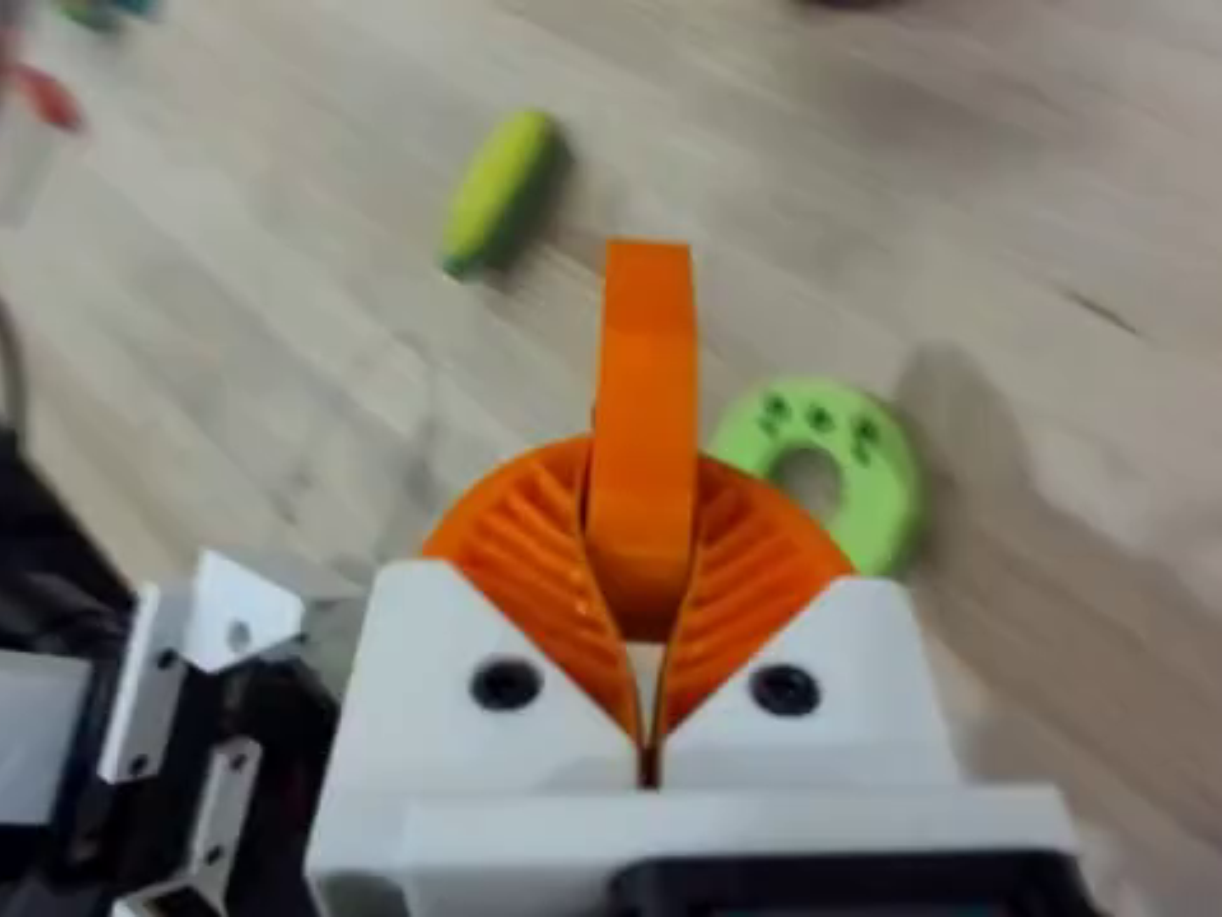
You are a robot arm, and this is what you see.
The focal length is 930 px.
Work out how long the yellow-green vegetable is.
a: 8.8 centimeters
b: 12.5 centimeters
a
open gripper how much for the yellow-green vegetable?
a: 6.9 centimeters
b: 17.0 centimeters
c: 10.8 centimeters
d: 4.4 centimeters
d
Which of the lime-green disc and the yellow-green vegetable is the camera farther from?
a: the lime-green disc
b: the yellow-green vegetable
b
